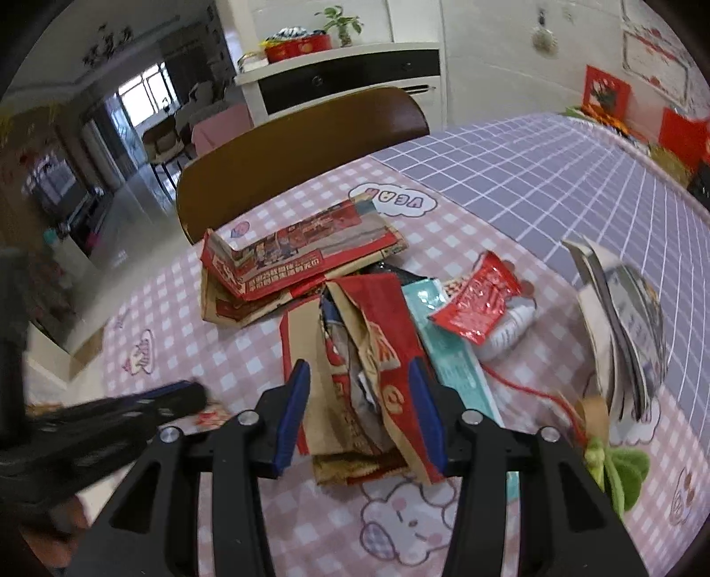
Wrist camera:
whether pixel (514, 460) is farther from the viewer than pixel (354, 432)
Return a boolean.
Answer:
False
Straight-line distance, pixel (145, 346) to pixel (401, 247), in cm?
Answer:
The distance separating pixel (145, 346) and pixel (401, 247) is roughly 26.2 centimetres.
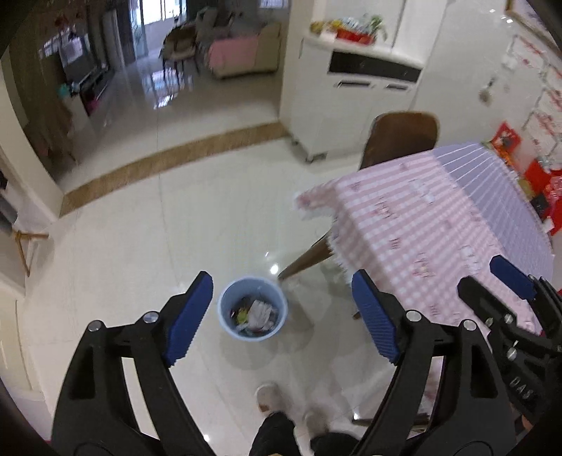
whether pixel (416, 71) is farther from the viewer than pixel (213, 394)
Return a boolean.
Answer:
True
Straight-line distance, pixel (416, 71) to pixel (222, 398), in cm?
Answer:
The distance separating pixel (416, 71) and pixel (222, 398) is roughly 227.4 centimetres.
